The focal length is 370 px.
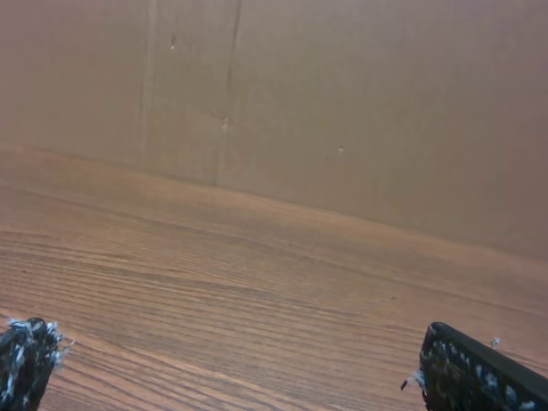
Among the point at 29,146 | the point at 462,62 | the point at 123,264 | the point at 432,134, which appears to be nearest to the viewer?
the point at 123,264

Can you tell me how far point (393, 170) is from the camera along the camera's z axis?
0.601 metres

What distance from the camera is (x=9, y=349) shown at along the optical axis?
0.073m

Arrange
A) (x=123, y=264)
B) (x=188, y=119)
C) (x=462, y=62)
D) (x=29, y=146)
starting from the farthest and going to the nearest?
(x=29, y=146) > (x=188, y=119) > (x=462, y=62) > (x=123, y=264)

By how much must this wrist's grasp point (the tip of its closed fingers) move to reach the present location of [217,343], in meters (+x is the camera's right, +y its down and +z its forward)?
(-0.043, 0.090, 0.238)

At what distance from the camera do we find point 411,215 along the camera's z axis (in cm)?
62.2

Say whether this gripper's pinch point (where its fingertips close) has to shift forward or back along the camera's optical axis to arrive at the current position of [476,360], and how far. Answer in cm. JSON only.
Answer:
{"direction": "back", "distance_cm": 1.7}

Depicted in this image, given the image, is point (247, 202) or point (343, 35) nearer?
point (343, 35)

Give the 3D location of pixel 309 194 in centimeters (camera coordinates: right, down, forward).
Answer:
(5.9, -1.8, 63.2)

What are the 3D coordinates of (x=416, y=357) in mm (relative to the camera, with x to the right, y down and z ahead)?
(135, 145, 364)

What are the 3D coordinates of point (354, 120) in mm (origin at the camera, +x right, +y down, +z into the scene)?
(123, -131, 581)

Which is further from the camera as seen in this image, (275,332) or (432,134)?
(432,134)

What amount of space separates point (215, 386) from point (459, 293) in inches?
13.25

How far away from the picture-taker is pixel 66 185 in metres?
0.551

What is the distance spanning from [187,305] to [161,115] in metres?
0.371

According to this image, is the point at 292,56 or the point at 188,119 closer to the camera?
the point at 292,56

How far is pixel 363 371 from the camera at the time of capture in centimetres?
33.6

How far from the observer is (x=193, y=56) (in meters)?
0.577

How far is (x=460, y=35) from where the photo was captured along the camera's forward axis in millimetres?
523

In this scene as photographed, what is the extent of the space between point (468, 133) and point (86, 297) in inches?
21.85

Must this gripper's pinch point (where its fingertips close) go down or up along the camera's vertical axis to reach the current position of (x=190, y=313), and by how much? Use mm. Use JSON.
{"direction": "down", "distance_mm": 72}

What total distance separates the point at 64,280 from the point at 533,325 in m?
0.523

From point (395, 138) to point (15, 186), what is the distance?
0.580m

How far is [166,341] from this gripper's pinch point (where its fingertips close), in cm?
25.9

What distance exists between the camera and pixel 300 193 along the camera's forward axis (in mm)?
635

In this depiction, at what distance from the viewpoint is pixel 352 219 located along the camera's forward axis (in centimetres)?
62.4

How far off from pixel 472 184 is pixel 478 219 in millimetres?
61
